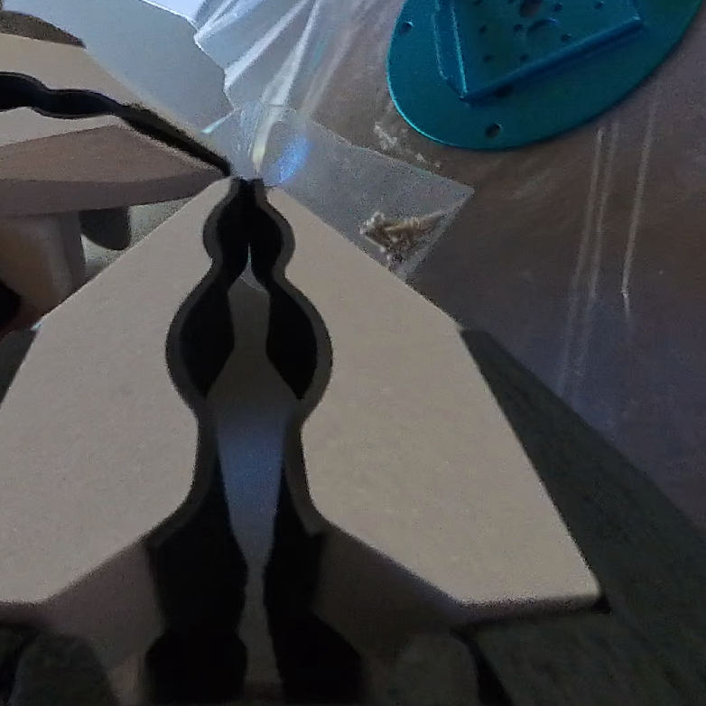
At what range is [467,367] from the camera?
0.093 meters

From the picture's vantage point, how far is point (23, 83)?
0.168m

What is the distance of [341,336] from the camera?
9.6 centimetres

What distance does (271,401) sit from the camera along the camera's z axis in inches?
7.66

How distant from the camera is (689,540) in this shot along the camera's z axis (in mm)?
77

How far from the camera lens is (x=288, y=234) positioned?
0.114m

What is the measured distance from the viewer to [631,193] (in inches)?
6.16
